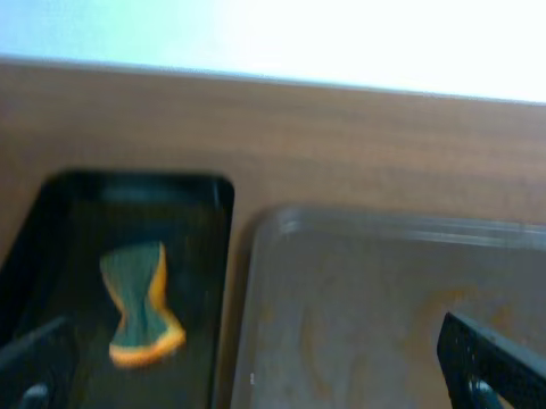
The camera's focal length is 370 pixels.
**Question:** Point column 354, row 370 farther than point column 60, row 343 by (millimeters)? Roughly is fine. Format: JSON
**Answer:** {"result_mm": 204}

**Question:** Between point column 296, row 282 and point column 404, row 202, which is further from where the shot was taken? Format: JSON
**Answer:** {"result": "point column 404, row 202"}

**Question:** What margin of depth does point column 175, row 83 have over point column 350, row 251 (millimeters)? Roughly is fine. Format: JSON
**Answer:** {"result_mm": 162}

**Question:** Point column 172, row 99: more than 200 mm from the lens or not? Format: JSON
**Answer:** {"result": true}

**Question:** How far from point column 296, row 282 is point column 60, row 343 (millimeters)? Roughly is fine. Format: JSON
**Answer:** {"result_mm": 261}

